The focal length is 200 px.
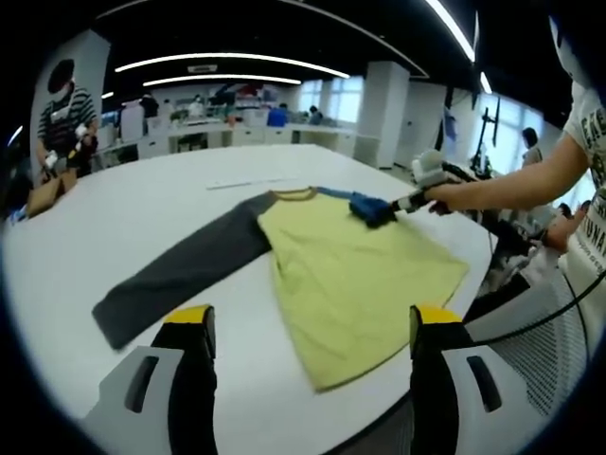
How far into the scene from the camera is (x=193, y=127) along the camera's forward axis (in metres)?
2.08

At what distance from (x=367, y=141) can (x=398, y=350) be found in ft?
14.17

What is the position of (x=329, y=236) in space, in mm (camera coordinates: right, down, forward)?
(35, 21, 368)

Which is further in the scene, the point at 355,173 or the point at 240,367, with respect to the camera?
the point at 355,173

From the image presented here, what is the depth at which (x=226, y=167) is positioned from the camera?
0.68 metres

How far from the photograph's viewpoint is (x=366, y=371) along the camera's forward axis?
163mm

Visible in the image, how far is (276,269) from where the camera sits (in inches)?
11.03

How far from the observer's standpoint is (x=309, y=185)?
0.59m

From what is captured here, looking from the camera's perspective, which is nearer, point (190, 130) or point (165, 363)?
point (165, 363)

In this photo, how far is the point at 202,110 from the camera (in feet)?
13.90

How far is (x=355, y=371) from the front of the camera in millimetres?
163

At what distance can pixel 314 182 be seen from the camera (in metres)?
0.62

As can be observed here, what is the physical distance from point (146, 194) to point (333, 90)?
18.667ft

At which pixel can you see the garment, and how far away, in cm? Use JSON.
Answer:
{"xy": [360, 284], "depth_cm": 27.4}

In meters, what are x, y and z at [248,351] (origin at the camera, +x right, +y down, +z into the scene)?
(-0.066, 0.132, 0.174)

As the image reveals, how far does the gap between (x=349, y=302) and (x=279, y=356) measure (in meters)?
0.12

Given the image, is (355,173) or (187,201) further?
(355,173)

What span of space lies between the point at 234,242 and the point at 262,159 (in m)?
0.57
